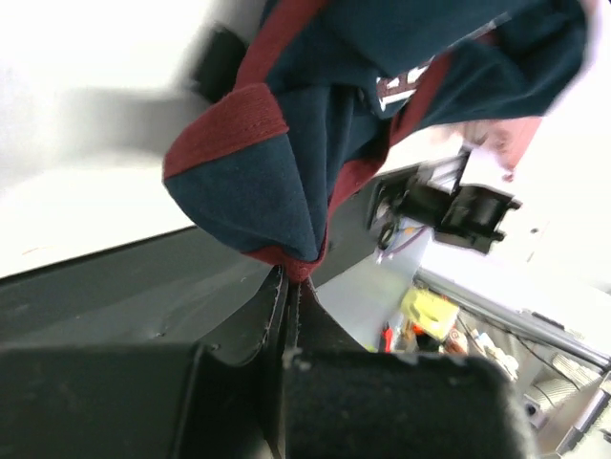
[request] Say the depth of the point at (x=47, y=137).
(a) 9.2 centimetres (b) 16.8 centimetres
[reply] b
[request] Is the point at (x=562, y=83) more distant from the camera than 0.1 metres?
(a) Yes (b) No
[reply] a
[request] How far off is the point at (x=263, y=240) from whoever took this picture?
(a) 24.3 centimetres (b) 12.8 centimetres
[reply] b
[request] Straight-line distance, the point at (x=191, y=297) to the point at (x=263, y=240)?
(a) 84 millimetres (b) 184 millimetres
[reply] b
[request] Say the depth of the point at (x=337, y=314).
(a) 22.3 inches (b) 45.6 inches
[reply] a
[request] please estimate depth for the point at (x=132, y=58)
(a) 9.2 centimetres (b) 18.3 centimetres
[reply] b
